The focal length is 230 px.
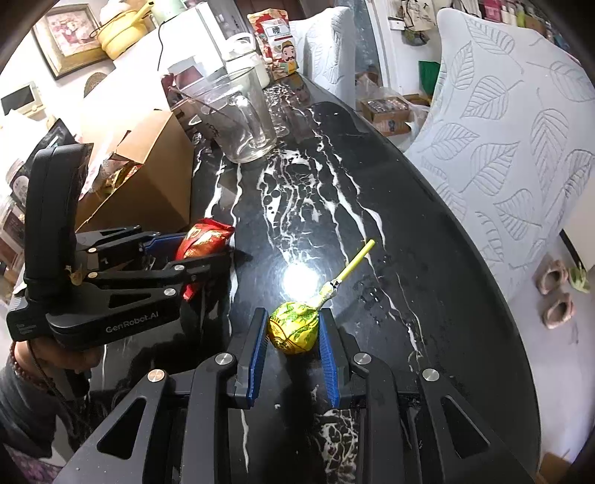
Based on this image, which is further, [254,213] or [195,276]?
[254,213]

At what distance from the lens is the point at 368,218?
0.17m

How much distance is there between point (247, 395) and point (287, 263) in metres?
0.12

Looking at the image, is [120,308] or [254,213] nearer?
[120,308]

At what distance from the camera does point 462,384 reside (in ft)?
0.29

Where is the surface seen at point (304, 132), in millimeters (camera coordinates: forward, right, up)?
(278, 15, 163)

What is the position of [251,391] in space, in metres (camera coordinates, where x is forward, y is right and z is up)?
(0.064, -0.013, -0.045)

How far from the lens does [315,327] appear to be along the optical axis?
0.359 feet

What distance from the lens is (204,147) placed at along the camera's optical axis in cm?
36.1

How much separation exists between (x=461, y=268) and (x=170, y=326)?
0.23 m

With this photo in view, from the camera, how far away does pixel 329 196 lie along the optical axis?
196mm

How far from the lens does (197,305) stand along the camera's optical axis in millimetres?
173

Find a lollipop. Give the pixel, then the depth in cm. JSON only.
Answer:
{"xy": [294, 328], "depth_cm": 10.6}

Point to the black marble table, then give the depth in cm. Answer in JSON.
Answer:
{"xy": [391, 209], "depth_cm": 17.0}

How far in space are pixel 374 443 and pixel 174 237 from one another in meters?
0.20

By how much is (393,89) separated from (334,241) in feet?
6.86

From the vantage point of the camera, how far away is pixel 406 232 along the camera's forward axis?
154 millimetres

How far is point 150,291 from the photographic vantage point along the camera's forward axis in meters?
0.11

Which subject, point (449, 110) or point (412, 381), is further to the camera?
point (449, 110)
